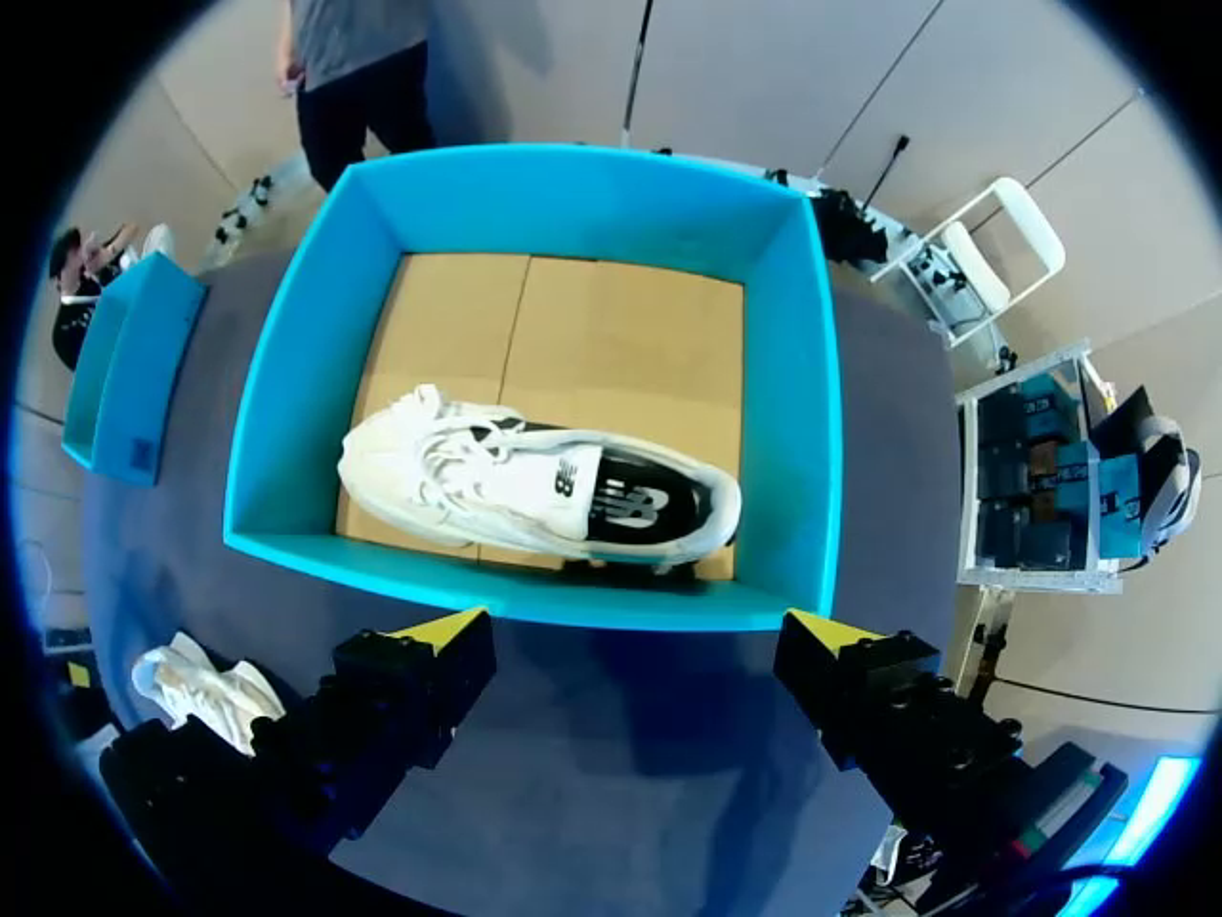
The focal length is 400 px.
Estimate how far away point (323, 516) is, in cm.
26.6
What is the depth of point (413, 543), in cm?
29.2
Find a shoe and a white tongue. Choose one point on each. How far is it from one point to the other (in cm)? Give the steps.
Shoe: pixel (455, 472), depth: about 22.5 cm
White tongue: pixel (541, 486), depth: about 21.7 cm
Gap across the image: about 5.7 cm
Depth gap = 22.5 - 21.7 = 0.8 cm
Total distance = sqrt(gap across the image^2 + depth gap^2) = sqrt(5.7^2 + 0.8^2) = 5.8 cm
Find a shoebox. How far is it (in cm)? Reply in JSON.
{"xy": [646, 218], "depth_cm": 28.7}
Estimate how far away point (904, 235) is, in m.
1.460
